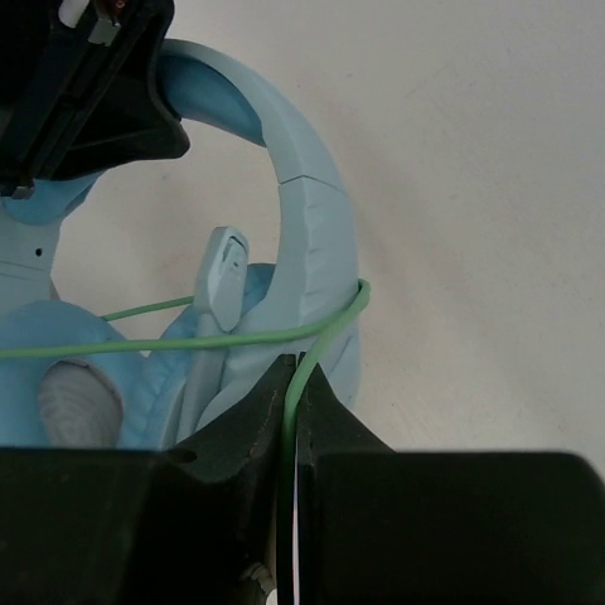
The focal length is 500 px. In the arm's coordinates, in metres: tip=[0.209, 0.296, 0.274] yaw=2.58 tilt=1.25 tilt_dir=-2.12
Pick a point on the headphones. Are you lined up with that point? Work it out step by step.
Headphones: at (305, 240)
Going straight down, the gripper lands at: (323, 446)
Error right in the picture ≈ 0.002 m
Error up in the picture ≈ 0.044 m
Picture right, in the arm's axes = (cos(yaw), sin(yaw)) = (cos(2.58), sin(2.58)) = (-0.846, 0.533)
Picture up, in the arm's axes = (-sin(yaw), cos(yaw)) = (-0.533, -0.846)
Move = error right × picture right + error up × picture up = 0.002 × (-0.846, 0.533) + 0.044 × (-0.533, -0.846) = (-0.025, -0.036) m
New position = tip + move = (0.209, 0.296) + (-0.025, -0.036) = (0.184, 0.260) m
Length of the move = √((-0.025)² + (-0.036)²) = 0.044 m
Lined up (within 0.02 m)? 0.044 ≥ 0.02, so no
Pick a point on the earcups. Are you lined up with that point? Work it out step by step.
Earcups: at (103, 330)
Going straight down, the gripper lands at: (323, 446)
Error right in the picture ≈ -0.092 m
Error up in the picture ≈ 0.031 m
Picture right, in the arm's axes = (cos(yaw), sin(yaw)) = (cos(2.58), sin(2.58)) = (-0.846, 0.533)
Picture up, in the arm's axes = (-sin(yaw), cos(yaw)) = (-0.533, -0.846)
Move = error right × picture right + error up × picture up = -0.092 × (-0.846, 0.533) + 0.031 × (-0.533, -0.846) = (0.061, -0.075) m
New position = tip + move = (0.209, 0.296) + (0.061, -0.075) = (0.270, 0.221) m
Length of the move = √(0.061² + (-0.075)²) = 0.097 m
Lined up (within 0.02 m)? 0.097 ≥ 0.02, so no
